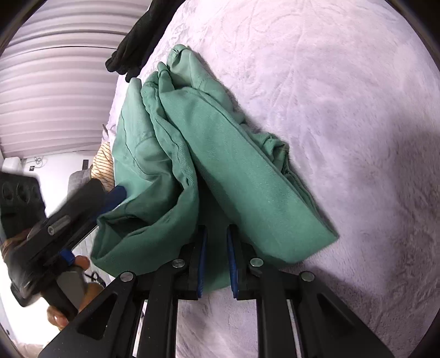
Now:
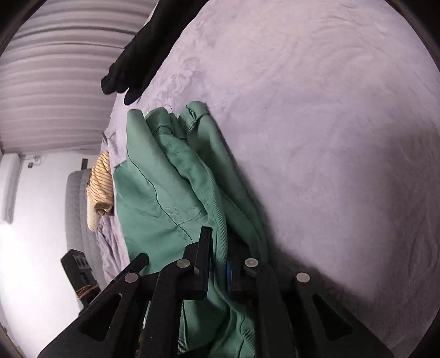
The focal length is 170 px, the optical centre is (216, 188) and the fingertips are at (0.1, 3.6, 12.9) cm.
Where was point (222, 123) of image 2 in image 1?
[200, 50]
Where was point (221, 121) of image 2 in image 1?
[199, 48]
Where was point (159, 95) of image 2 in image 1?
[156, 58]
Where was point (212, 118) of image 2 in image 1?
[192, 50]
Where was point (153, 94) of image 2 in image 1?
[151, 61]
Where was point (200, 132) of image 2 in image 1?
[182, 62]
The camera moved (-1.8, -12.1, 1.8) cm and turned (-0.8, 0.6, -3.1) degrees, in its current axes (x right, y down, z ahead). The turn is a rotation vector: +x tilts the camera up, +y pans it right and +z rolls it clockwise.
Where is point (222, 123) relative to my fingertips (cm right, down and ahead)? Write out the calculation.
Same point in image 1: (200, 50)
Lens distortion: too large to triangulate
Depth ≈ 11.9 cm
Right of the camera ≈ 0.5 cm
Down from the camera ≈ -4.7 cm
Offset = (right, down, depth) - fingertips = (0.5, -4.7, 11.9) - (0.1, 3.6, 12.9) = (0.4, -8.3, -1.0) cm
Would the fingertips close on that exact spot? no
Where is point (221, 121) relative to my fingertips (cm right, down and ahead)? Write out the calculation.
Same point in image 1: (199, 48)
Lens distortion: too large to triangulate
Depth ≈ 12.0 cm
Right of the camera ≈ 0.4 cm
Down from the camera ≈ -5.0 cm
Offset = (right, down, depth) - fingertips = (0.4, -5.0, 12.0) - (0.1, 3.6, 12.9) = (0.3, -8.6, -0.9) cm
Would the fingertips close on that exact spot? no
